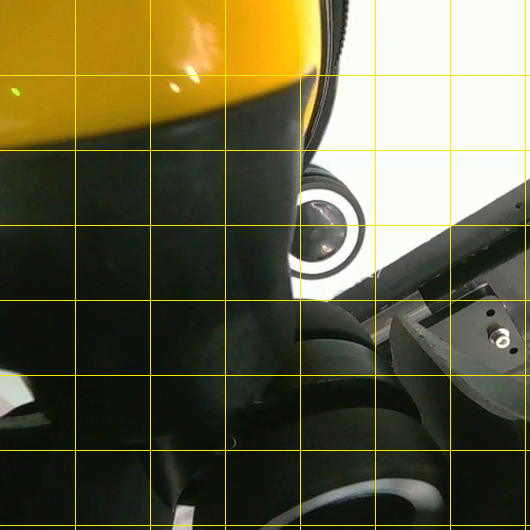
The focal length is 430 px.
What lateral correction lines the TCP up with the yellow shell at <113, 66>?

19 millimeters left

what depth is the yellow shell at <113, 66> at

46 millimeters

